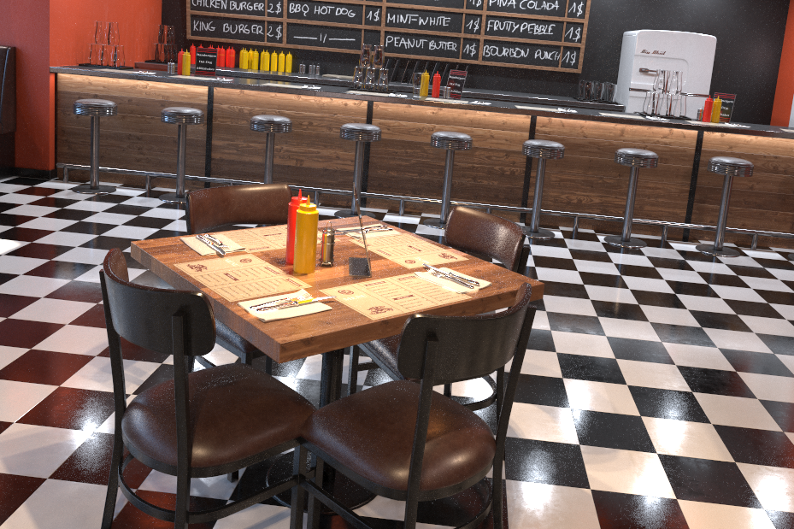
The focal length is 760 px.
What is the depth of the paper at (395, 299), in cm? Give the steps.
Opposite edges: (322, 290), (469, 296)
Actual size ~ 42.4 cm
Size in pixels = sqrt((469 - 322)**2 + (296 - 290)**2) = 147 px
Depth = focal length * actual size / size in pixels = 760 * 42.4 / 147 = 219.2 cm
